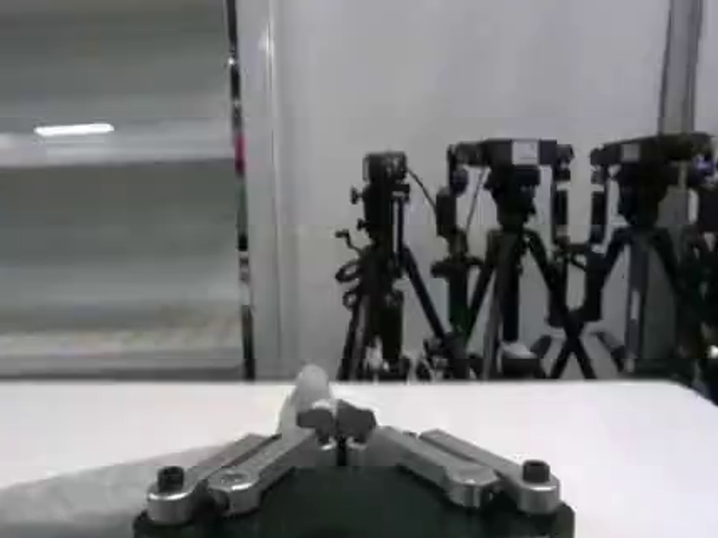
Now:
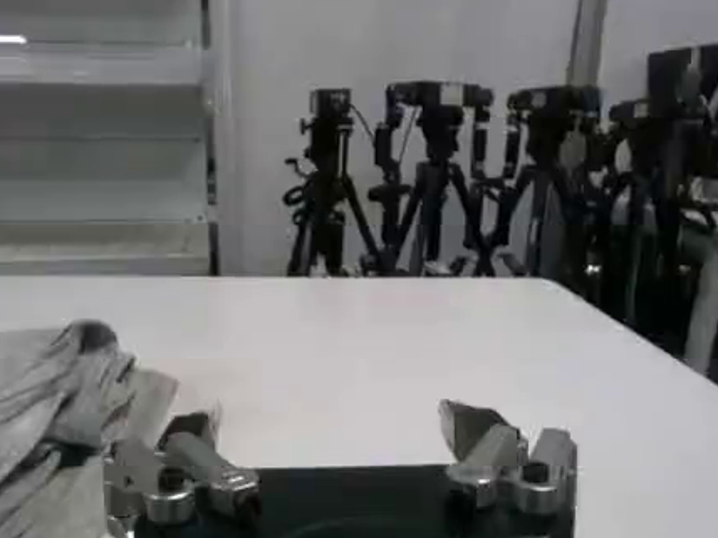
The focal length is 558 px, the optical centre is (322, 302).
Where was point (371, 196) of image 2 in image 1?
[434, 271]
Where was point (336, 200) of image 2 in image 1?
[393, 277]
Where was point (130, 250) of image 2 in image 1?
[163, 338]
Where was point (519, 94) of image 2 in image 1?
[604, 148]
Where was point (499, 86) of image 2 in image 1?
[579, 141]
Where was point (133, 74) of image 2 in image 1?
[166, 149]
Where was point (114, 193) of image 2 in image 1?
[158, 274]
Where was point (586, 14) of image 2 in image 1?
[675, 58]
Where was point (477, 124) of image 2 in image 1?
[556, 185]
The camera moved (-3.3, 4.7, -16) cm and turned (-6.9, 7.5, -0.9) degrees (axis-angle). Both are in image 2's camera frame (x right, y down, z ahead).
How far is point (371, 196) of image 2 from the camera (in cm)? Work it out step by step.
Match in image 1: (434, 271)
Lens distortion: small
Corrected for the turn = (434, 271) rotated by (6.9, -7.5, 0.9) degrees = (361, 205)
Disparity in x = 361 - 371 = -10 px
Pixels from centre = 361 - 322 = 39 px
Depth = (focal length * move right - pixels from centre * move ahead) / disparity = (558 * (-3.3) - 39 * (-16)) / (-10) = (-1841.4 - (-624)) / (-10) = -1217.4 / (-10) = 121.7 cm
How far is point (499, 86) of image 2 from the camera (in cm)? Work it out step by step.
Match in image 1: (579, 141)
Lens distortion: small
Corrected for the turn = (579, 141) rotated by (6.9, -7.5, 0.9) degrees = (507, 79)
Disparity in x = 507 - 499 = 8 px, too small to triangulate
Depth ≈ 168.8 cm
